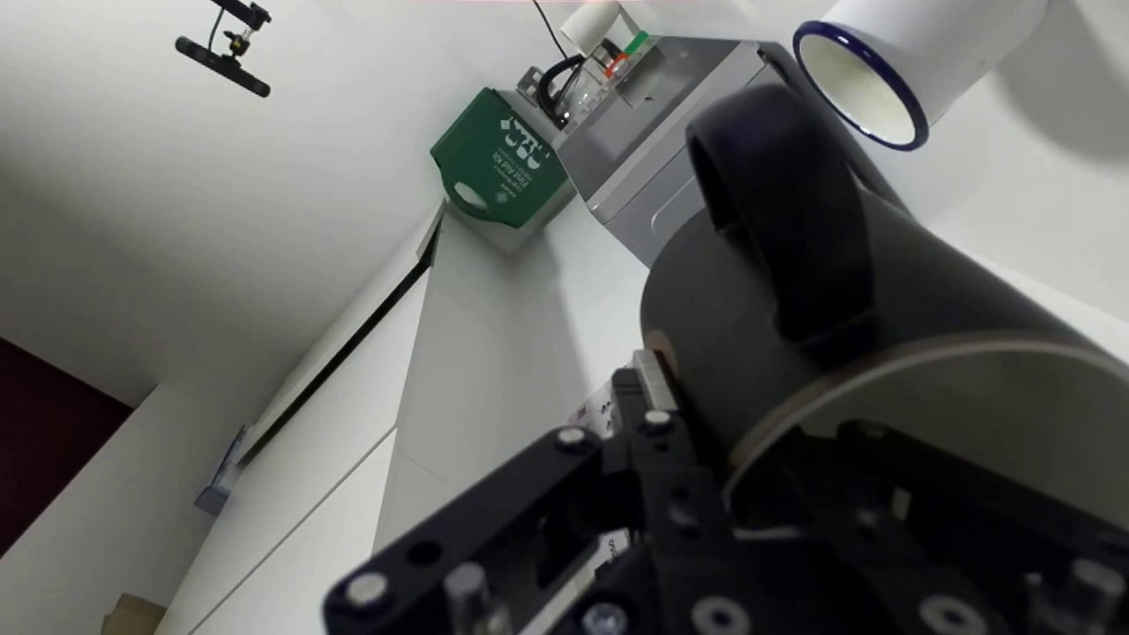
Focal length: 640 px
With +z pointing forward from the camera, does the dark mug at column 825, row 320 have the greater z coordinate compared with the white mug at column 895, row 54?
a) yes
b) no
b)
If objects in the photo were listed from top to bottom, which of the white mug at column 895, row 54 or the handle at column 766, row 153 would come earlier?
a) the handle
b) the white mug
b)
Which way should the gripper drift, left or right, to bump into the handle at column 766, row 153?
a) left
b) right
b)
